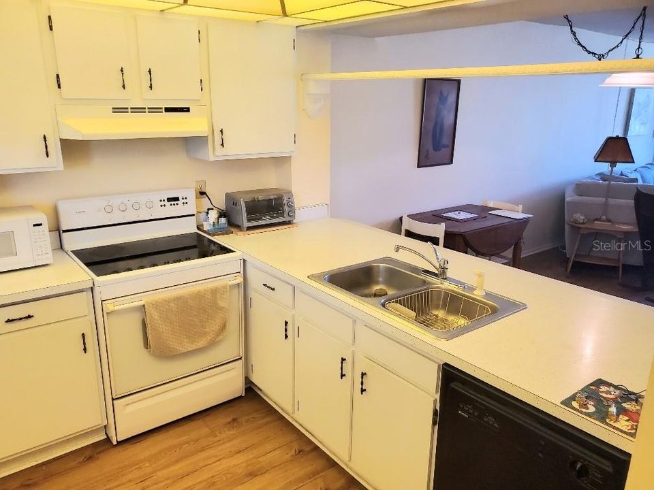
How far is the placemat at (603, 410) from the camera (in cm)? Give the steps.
Endpoints: (562, 400), (639, 421)
Physical span ≈ 21.8 cm
Span in the image = √((639 − 562)² + (421 − 400)²) = 80 px
Focal length ≈ 500 px
Distance = focal length × physical span ÷ span in the image = 500 × 21.8 ÷ 80 = 136.2 cm
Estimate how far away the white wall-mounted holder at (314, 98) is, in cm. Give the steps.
Endpoints: (315, 79), (315, 118)
Physical span ≈ 24.6 cm
Span in the image = 118 − 79 = 39 px
Distance = focal length × physical span ÷ span in the image = 500 × 24.6 ÷ 39 = 315.4 cm
